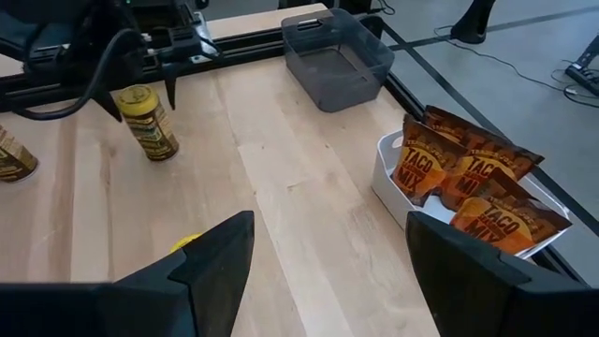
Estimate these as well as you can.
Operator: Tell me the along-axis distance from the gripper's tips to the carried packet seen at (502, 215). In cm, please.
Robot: 18.4 cm.
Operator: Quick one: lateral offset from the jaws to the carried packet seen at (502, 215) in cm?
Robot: Right 20.2 cm.
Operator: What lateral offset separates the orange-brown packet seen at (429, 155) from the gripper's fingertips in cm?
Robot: Right 13.8 cm.
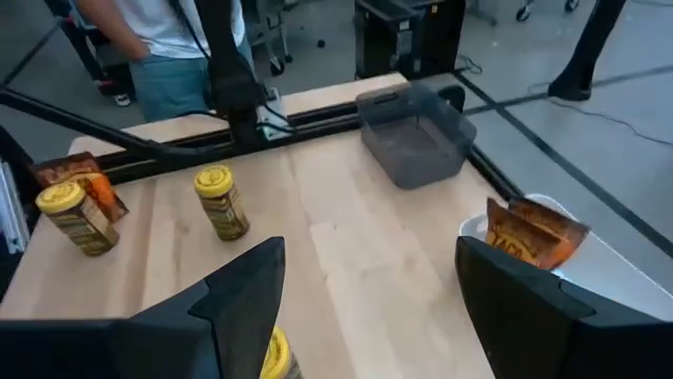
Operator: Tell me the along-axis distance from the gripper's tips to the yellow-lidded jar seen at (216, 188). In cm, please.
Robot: 30.5 cm.
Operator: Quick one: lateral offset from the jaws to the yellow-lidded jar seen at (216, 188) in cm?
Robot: Left 16.5 cm.
